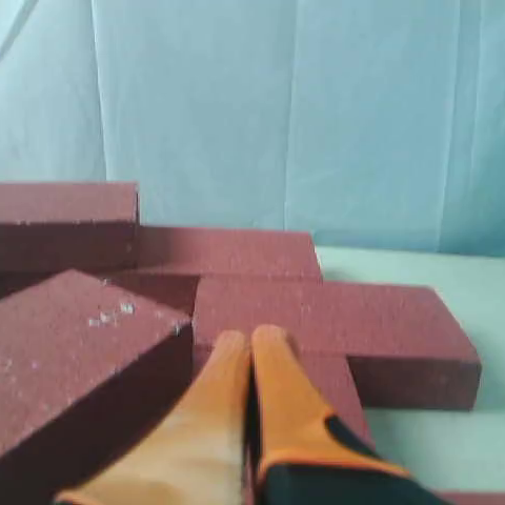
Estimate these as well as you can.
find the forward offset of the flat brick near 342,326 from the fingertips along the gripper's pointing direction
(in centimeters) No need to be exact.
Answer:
27
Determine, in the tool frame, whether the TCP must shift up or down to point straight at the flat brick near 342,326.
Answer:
down
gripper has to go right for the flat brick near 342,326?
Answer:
Yep
